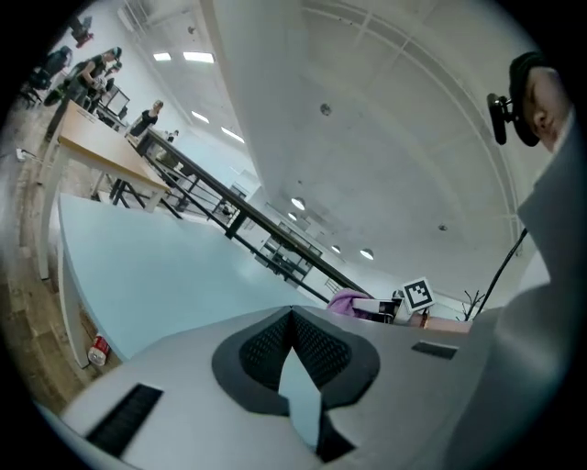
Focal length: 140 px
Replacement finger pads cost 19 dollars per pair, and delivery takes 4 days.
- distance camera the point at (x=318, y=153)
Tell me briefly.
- The point at (x=318, y=153) sits about 10.7 feet away.
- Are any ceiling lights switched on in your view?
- Yes, some ceiling lights are on.
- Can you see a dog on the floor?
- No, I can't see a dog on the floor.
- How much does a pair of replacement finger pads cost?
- 19 dollars
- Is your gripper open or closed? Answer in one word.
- Closed
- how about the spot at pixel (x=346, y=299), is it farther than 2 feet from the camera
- no
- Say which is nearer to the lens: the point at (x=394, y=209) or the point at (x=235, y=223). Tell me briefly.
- The point at (x=235, y=223) sits closer.
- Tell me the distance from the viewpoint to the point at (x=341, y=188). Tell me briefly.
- I'd estimate 12.7 feet.
